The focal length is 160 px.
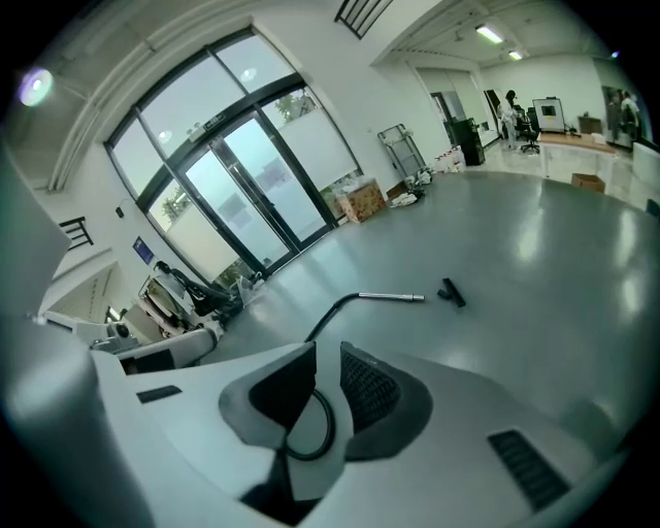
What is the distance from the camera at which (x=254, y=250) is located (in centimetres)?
248.3

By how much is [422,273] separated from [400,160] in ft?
7.49

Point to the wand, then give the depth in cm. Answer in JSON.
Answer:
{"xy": [397, 297], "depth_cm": 100.3}

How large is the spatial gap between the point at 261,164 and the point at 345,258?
1933 millimetres

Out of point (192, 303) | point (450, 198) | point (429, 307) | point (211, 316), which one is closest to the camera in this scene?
point (429, 307)

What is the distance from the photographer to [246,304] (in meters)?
2.32

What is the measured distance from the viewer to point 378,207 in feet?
7.78

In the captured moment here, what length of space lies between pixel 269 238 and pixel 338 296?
68.61 inches

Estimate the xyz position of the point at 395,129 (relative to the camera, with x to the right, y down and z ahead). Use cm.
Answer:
(112.5, -237.2, 201.8)

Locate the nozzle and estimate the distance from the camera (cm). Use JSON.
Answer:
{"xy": [452, 291], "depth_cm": 79.0}

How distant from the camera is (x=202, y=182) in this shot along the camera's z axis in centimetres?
181.5

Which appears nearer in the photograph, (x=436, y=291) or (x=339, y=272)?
(x=436, y=291)

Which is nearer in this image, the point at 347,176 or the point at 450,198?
the point at 450,198

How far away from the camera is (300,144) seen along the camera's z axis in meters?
2.08

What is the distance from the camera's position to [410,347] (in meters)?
0.73

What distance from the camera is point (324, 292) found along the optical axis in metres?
1.51

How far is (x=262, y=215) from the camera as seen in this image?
2297 millimetres

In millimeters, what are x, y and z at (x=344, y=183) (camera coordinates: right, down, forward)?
(266, -1469, 2481)

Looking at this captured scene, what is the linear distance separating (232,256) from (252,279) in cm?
53.4
